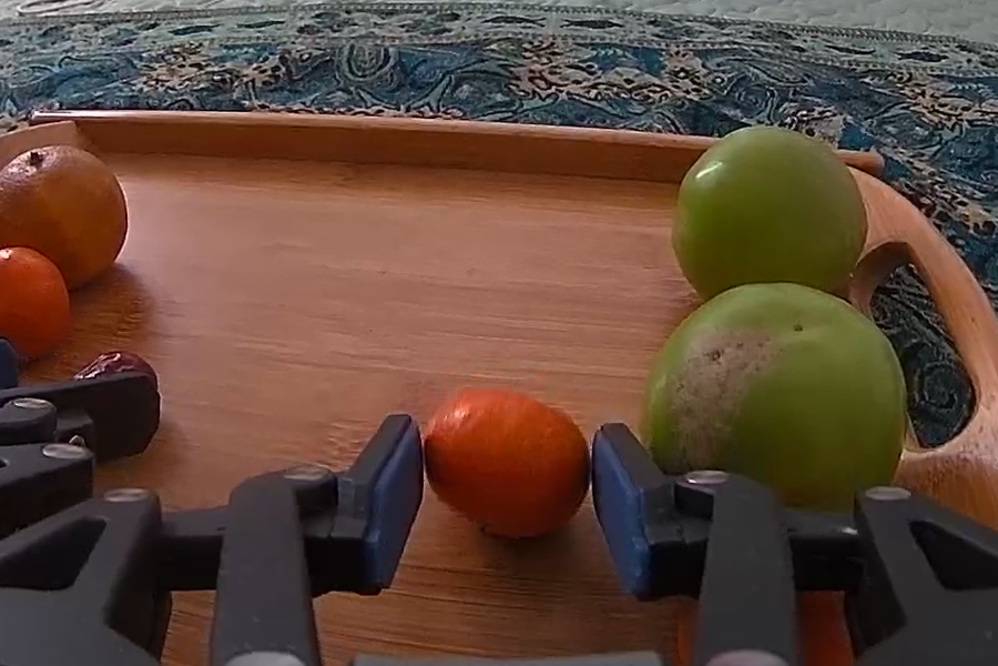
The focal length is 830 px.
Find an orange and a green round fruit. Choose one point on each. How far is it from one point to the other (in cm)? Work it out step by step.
Orange: pixel (503, 457), depth ~ 14.1 cm
Green round fruit: pixel (781, 387), depth ~ 14.8 cm
Offset across the image ~ 5.3 cm
Depth offset = 14.8 - 14.1 = 0.7 cm
Distance = sqrt(offset across the image**2 + depth offset**2) = sqrt(5.3**2 + 0.7**2) = 5.3 cm
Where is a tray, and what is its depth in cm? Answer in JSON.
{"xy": [312, 276], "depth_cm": 26.3}
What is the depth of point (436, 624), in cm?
15.6
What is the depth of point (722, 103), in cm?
41.8
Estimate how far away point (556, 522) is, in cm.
15.0
